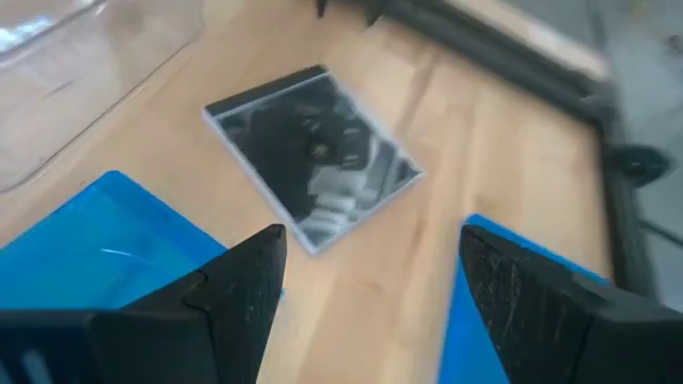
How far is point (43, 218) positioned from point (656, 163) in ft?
1.804

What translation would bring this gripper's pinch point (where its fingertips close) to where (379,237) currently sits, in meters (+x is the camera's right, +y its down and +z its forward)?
(0.018, 0.014, 0.153)

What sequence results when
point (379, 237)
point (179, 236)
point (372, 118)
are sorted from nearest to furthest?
point (179, 236)
point (379, 237)
point (372, 118)

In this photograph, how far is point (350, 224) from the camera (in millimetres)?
259

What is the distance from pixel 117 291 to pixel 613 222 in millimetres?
424

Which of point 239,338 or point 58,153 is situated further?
point 58,153

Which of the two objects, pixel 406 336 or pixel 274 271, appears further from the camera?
pixel 406 336

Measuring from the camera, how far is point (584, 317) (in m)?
0.059

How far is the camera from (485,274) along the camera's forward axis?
0.092 meters

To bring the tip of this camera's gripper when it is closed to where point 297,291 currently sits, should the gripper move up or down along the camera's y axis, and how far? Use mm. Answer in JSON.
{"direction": "down", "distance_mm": 45}

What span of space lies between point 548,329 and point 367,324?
17.3 centimetres

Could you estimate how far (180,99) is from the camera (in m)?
0.269

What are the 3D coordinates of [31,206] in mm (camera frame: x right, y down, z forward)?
(-184, 8, 203)

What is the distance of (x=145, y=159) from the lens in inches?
9.35

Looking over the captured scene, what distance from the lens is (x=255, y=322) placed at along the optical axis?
3.31 inches

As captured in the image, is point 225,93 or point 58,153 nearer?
point 58,153

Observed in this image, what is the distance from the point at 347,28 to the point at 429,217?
0.226 meters

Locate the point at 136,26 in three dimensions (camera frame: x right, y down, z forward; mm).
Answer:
(-174, -141, 290)

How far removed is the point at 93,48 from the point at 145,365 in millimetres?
308

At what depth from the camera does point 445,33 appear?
40.2 cm

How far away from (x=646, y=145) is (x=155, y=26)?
508 millimetres

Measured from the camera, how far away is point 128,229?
0.205 meters

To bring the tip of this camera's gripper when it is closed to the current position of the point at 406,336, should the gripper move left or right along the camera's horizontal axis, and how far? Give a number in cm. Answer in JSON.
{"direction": "right", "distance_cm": 3.2}

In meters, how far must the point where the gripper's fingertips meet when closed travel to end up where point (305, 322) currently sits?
0.130

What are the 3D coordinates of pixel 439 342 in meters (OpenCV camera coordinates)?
(0.067, 0.102, 0.237)

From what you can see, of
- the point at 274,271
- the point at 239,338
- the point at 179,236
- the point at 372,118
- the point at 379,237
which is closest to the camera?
the point at 239,338

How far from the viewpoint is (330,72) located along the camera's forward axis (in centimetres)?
33.1
